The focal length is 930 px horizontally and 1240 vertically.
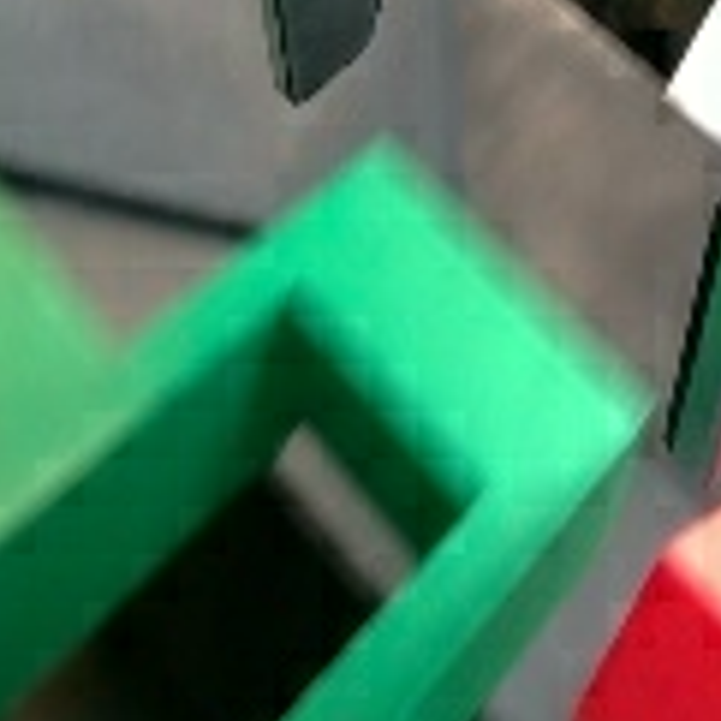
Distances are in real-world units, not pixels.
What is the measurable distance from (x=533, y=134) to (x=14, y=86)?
36.8 centimetres

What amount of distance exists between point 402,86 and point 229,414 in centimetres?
43.5

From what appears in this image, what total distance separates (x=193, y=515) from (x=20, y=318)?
3.6 centimetres

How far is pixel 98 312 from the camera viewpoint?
0.303m

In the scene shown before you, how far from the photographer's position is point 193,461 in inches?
5.95

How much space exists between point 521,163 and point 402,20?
105mm

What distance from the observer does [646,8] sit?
274.9cm

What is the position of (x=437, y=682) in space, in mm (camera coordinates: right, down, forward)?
(10, 31, 119)

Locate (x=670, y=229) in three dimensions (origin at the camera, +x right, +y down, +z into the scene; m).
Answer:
(0.193, -0.061, 0.564)

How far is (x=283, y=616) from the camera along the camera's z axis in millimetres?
169

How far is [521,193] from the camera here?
610 millimetres

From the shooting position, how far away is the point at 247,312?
14.8 cm

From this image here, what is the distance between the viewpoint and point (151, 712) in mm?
177

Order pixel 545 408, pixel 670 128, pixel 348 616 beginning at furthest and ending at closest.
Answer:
pixel 670 128 > pixel 348 616 > pixel 545 408

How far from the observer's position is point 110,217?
0.361 metres

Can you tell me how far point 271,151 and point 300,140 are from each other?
2.7 centimetres

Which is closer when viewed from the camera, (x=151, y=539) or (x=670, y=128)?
(x=151, y=539)

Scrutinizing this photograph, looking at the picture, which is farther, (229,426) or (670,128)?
(670,128)

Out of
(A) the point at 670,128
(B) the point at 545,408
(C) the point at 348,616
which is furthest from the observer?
(A) the point at 670,128

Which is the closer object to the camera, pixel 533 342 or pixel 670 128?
pixel 533 342

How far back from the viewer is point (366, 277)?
15.3 cm

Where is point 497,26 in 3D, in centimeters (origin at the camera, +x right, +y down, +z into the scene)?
(9.4, -16.9, 62.9)
